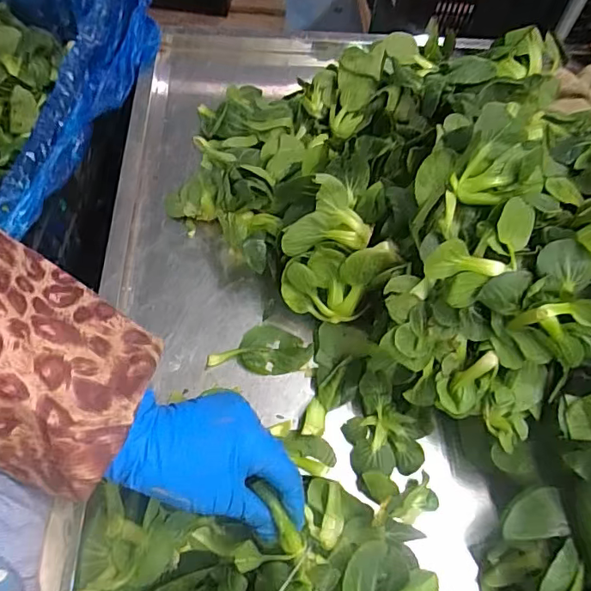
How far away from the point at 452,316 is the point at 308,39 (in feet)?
1.54

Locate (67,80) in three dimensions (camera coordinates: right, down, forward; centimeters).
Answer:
(-24.4, -23.0, 54.6)

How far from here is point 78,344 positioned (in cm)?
31.3

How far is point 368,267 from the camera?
415mm

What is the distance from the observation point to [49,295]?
33.7 cm

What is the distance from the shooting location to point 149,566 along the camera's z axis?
1.164 feet

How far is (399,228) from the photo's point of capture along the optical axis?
1.447 feet

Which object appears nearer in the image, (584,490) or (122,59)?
(584,490)

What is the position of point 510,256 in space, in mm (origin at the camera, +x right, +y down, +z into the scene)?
(145, -26, 344)

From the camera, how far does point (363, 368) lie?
17.15 inches

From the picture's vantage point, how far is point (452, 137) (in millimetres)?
427

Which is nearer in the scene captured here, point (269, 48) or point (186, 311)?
point (186, 311)

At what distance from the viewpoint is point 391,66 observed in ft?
1.80

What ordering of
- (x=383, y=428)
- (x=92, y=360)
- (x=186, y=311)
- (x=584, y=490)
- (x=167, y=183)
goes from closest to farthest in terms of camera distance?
(x=92, y=360), (x=584, y=490), (x=383, y=428), (x=186, y=311), (x=167, y=183)

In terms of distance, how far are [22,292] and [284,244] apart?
204 millimetres

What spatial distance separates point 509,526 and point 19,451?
0.32 metres

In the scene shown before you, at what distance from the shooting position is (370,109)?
1.502ft

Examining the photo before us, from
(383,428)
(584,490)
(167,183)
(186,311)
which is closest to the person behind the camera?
(584,490)

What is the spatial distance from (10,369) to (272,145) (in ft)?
1.15

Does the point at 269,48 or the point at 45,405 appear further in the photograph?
the point at 269,48

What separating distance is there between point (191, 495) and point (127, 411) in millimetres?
64

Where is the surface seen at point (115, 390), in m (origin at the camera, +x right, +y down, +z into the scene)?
(-0.103, 0.055, 0.293)

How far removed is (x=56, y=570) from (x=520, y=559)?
308mm
